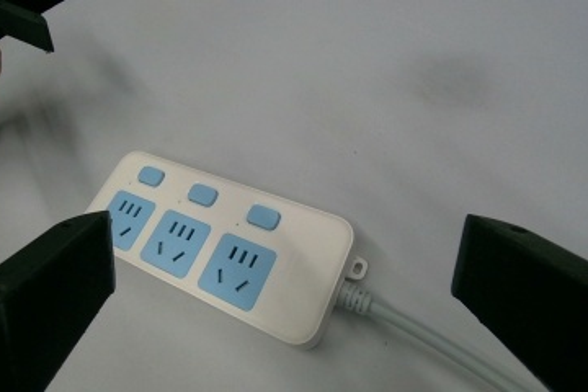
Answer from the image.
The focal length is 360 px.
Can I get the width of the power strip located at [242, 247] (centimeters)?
I'd say 6.8 cm.
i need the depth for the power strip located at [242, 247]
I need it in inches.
7.7 in, roughly.
